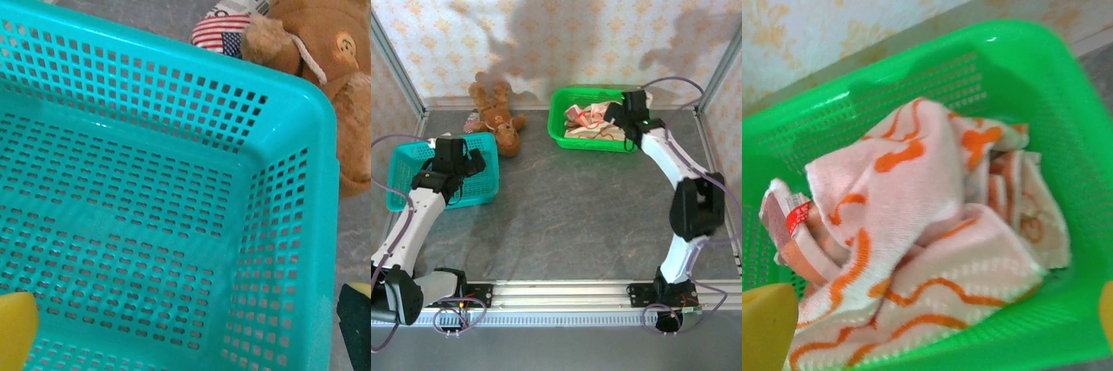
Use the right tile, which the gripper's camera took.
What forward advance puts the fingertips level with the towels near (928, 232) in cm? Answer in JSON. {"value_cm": 11.2}
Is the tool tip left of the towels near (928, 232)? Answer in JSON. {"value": false}
